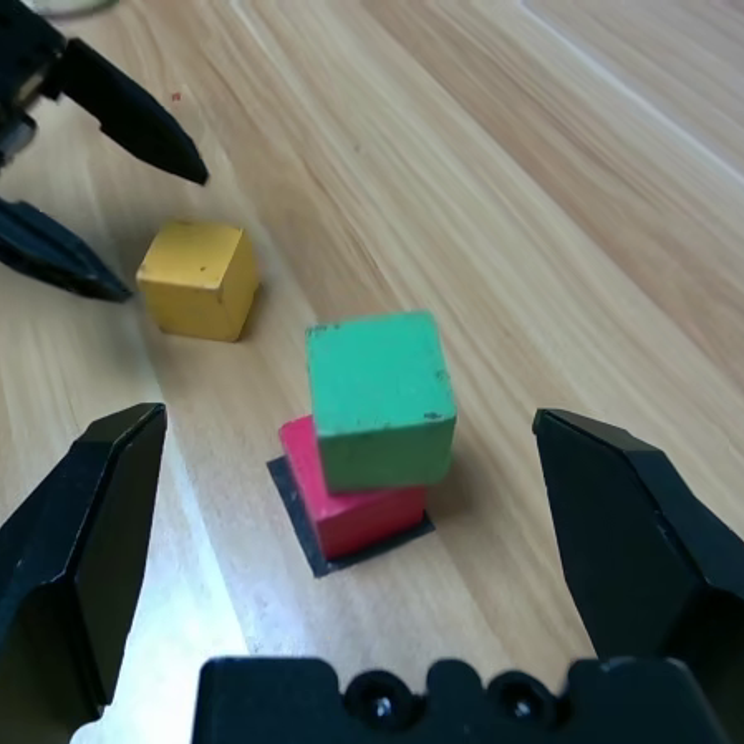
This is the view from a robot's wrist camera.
true width of the green block @ (383, 406) (millimetres) = 40
object width the yellow block @ (196, 277) (millimetres) = 56
the red block @ (355, 521) vs the green block @ (383, 406) nearer camera = green block
